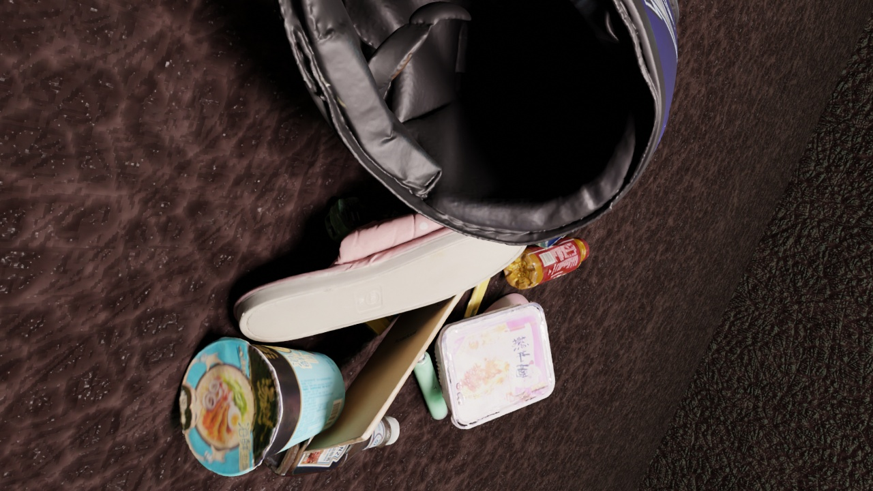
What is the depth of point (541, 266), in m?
0.90
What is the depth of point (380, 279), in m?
0.54
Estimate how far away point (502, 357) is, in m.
0.81
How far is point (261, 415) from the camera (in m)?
0.51
